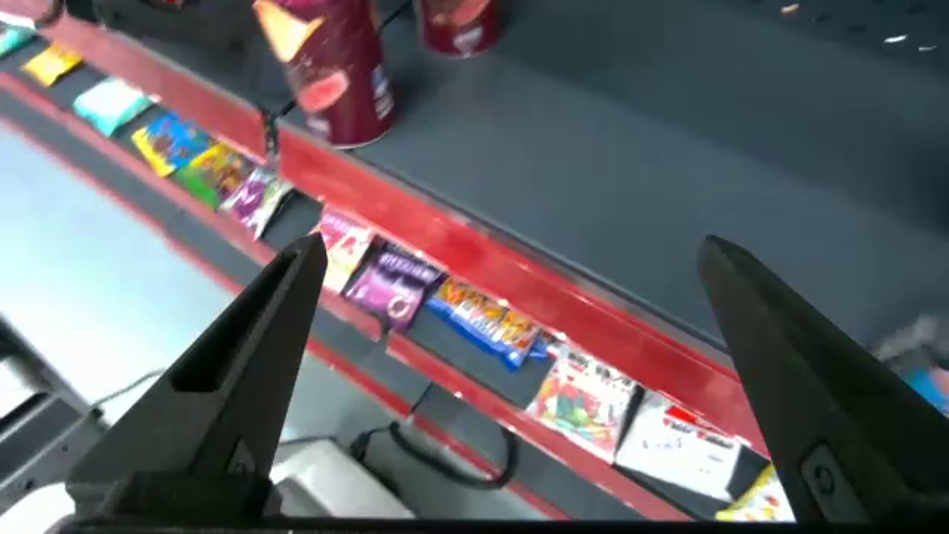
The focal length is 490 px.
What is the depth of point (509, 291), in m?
0.309
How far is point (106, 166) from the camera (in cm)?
141.7
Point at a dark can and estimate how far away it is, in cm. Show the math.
Location: (450, 39)
Opposite edges: (418, 28), (500, 28)
Size in pixels = 500 − 418 = 82 px
True size ≈ 6.3 cm
Depth = focal length × true size ÷ size in pixels = 490 × 6.3 ÷ 82 = 37.6 cm
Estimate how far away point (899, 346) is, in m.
0.235
